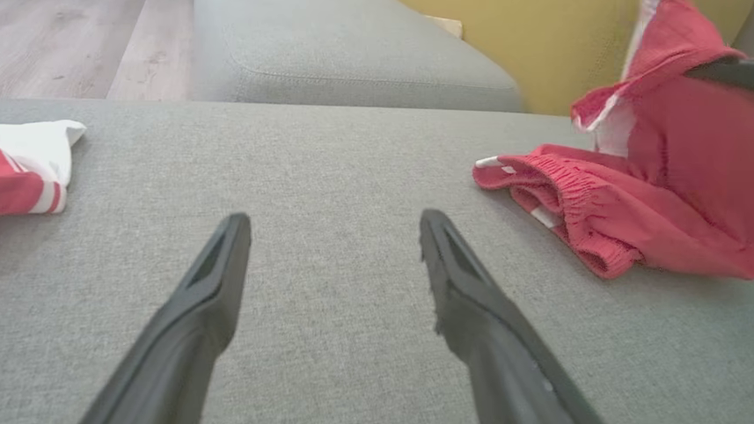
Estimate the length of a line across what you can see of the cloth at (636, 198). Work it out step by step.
Physical size ≈ 13.7 cm
Edges: (581, 257), (739, 90)
Size in pixels = √((739 - 581)² + (257 - 90)²) = 230 px
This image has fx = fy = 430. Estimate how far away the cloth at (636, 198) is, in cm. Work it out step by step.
Depth = focal length × physical size / size in pixels = 430 × 13.7 / 230 = 25.6 cm
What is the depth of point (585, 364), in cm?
22.4
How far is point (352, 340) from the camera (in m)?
0.213
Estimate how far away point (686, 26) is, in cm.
27.3
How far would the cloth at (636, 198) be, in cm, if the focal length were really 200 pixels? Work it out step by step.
Depth = focal length × physical size / size in pixels = 200 × 13.7 / 230 = 11.9 cm
